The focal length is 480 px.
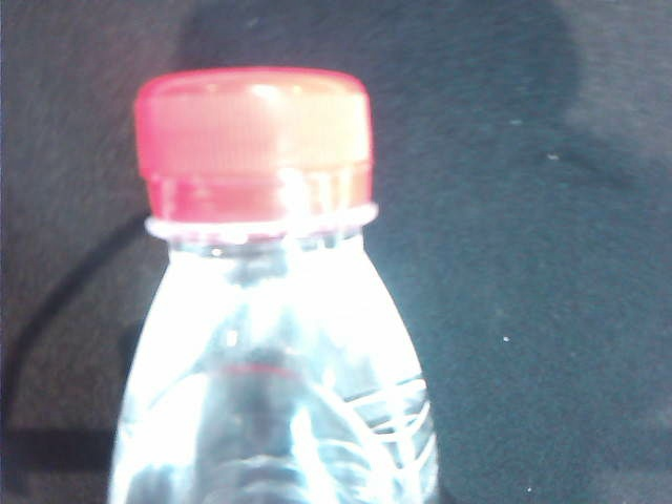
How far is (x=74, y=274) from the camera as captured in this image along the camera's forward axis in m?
0.107

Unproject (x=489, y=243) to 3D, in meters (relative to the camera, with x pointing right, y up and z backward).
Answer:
(0.033, 0.002, -0.105)

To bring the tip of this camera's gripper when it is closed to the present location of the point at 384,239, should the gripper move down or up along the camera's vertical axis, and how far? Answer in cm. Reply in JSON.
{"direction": "up", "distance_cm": 3.9}

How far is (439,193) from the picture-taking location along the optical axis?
103mm

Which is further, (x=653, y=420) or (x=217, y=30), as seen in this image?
(x=653, y=420)

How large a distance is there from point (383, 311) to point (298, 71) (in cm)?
5.4

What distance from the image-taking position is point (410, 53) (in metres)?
0.096

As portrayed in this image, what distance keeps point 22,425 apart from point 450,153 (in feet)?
0.398

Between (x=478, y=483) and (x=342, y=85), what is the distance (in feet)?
0.331

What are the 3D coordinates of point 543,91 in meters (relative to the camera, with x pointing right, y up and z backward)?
(0.041, 0.032, -0.098)

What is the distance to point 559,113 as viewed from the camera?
0.324 ft

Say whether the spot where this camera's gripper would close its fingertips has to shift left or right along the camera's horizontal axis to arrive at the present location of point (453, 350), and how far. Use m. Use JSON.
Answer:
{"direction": "right", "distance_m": 0.035}

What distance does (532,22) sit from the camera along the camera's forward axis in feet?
0.310

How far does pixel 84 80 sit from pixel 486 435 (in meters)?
0.120

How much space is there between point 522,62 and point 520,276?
0.045m

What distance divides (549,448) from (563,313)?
0.117 feet

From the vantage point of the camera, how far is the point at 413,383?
0.368 feet

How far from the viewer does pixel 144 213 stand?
103mm

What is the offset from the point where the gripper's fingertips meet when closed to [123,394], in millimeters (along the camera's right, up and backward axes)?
(-43, 3, -19)

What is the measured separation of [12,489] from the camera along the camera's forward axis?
0.122 m

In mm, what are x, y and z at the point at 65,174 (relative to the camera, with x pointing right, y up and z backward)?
(-59, 16, -102)

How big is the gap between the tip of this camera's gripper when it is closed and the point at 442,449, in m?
0.043

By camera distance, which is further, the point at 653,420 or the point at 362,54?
the point at 653,420

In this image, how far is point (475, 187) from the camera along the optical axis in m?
0.102
